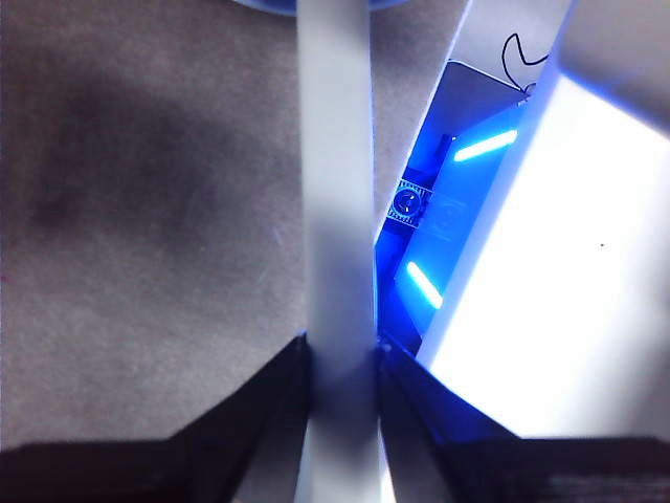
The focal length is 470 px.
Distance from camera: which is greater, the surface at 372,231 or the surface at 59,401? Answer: the surface at 59,401
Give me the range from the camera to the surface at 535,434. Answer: 0.249 m
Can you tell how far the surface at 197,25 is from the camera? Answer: 0.199 m
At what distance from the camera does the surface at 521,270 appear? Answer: 0.229 m
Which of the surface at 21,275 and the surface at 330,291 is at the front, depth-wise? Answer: the surface at 330,291
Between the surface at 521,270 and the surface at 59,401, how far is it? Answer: 0.224 m
